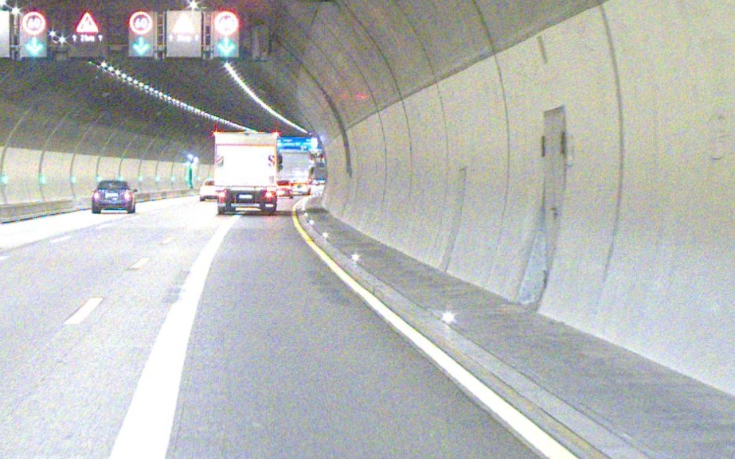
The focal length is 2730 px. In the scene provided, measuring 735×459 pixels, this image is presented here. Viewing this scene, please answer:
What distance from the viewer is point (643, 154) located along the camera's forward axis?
81.2 feet

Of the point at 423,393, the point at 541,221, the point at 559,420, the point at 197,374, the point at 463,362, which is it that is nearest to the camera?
the point at 559,420

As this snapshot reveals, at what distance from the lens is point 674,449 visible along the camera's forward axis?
1448cm

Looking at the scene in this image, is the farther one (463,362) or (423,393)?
(463,362)

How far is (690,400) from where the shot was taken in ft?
56.2

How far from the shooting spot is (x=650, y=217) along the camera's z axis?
24.1m

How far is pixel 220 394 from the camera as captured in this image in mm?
18827

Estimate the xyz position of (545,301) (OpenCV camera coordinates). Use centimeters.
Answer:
(190, 76, 2934)

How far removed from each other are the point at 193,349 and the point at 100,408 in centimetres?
569

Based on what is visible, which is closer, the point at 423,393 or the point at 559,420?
the point at 559,420

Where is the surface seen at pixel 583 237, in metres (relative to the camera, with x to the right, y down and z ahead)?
(2.25, 0.08, 28.60)

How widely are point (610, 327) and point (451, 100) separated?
23.6m

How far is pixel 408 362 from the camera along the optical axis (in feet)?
72.1

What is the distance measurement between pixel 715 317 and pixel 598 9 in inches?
278

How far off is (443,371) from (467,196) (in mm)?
23948

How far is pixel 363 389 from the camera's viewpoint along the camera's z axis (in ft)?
63.3

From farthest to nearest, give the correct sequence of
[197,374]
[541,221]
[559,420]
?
[541,221] → [197,374] → [559,420]

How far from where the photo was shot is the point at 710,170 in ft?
69.0

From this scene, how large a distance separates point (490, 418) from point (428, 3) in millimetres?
26887

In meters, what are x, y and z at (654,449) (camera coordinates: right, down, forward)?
(1.51, 1.16, 14.50)

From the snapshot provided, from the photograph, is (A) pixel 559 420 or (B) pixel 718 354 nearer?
(A) pixel 559 420

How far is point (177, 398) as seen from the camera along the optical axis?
18566 mm

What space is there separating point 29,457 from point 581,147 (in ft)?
49.8
